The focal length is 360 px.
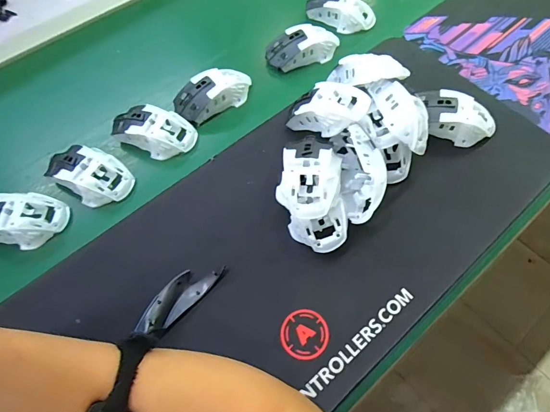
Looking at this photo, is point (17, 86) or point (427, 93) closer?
point (427, 93)

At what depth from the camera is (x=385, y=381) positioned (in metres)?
0.97

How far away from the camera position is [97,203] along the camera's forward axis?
1.481ft

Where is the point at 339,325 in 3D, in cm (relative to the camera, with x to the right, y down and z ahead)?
(6.5, 12.1, 35.8)

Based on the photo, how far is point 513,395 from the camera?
2.981 feet

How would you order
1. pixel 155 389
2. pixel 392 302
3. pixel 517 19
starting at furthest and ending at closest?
pixel 517 19 > pixel 392 302 > pixel 155 389

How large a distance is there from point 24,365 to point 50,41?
56.4 centimetres

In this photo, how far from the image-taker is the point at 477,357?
96.1 centimetres

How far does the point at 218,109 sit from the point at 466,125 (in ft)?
1.06

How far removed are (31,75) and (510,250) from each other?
127.5 centimetres

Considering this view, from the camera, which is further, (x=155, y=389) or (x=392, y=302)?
(x=392, y=302)

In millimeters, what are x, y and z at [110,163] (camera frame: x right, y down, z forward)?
(-204, -53, 453)

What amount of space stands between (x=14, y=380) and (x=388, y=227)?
346 millimetres

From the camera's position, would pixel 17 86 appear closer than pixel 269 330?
No

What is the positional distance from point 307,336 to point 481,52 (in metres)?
0.47

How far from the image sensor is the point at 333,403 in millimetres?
329

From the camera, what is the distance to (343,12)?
0.55m

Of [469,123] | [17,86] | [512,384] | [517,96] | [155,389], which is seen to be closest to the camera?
[155,389]

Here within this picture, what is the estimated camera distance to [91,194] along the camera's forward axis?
0.44 m

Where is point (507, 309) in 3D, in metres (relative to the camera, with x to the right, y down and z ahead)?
(0.678, 0.302, 1.013)

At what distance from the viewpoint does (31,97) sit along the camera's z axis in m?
0.63

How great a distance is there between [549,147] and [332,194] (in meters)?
0.30

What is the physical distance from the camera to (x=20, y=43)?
0.60 meters
